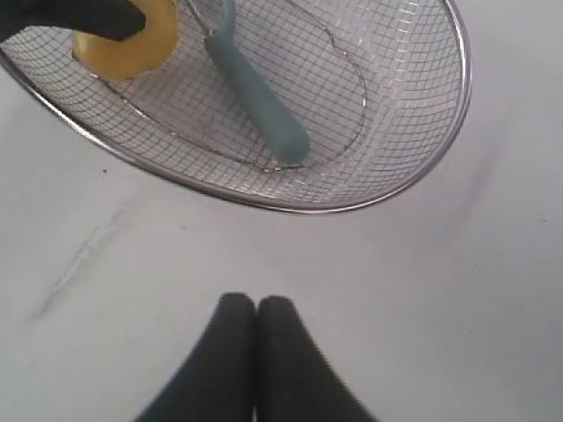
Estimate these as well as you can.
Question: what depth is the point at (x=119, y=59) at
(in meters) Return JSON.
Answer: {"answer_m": 0.361}

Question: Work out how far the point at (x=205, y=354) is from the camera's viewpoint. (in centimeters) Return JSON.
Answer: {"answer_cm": 9.3}

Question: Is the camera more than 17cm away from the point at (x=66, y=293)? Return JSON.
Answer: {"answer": true}

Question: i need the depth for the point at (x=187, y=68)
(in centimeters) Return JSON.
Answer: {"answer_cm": 41.4}

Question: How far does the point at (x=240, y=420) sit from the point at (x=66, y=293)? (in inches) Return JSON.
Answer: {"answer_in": 12.3}

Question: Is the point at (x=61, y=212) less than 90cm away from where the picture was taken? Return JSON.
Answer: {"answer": true}

